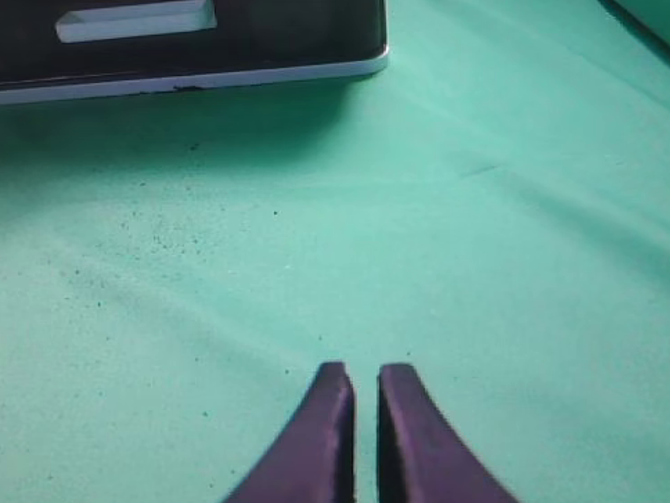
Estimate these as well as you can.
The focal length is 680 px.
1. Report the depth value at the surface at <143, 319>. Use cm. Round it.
33 cm, roughly.
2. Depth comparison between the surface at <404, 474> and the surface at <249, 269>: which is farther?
The surface at <249, 269> is farther.
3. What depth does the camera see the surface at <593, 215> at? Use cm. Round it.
It's 35 cm away.
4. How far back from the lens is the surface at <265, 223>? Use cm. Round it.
The depth is 37 cm.
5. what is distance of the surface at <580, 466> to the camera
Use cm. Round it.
About 25 cm from the camera.
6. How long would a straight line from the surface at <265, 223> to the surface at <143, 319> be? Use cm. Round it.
approx 8 cm
